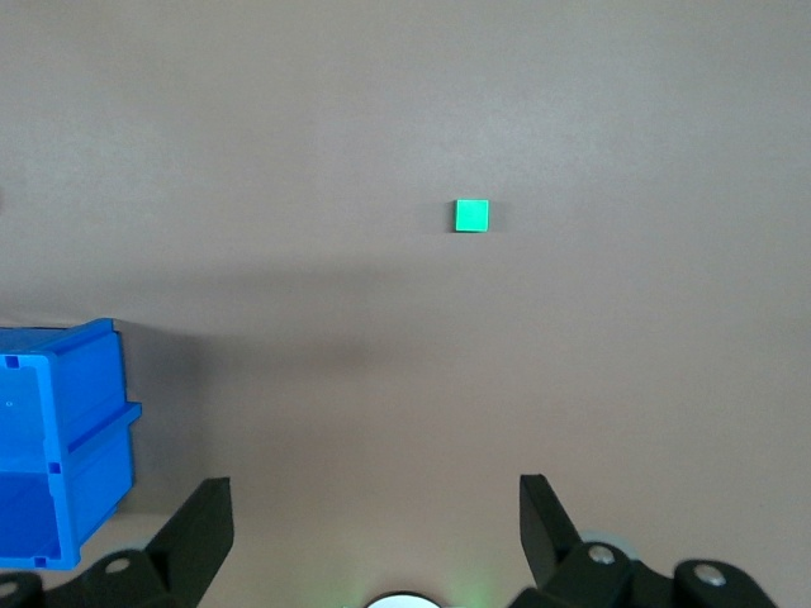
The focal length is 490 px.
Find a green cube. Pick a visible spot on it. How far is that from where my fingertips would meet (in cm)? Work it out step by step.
Where the fingertips would meet: at (376, 484), depth ≈ 16.4 cm
Green cube: at (472, 212), depth ≈ 55.7 cm
Forward = object depth − fingertip depth = 55.7 − 16.4 = 39.3 cm
Right of the fingertips ≈ 8.3 cm
Down from the fingertips ≈ -16.6 cm
Straight-line distance = √(forward² + right² + down²) = √(39.3² + 8.3² + (-16.6)²) = 43.5 cm
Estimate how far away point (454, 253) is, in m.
0.592
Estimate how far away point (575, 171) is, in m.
0.567
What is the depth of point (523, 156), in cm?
56.6
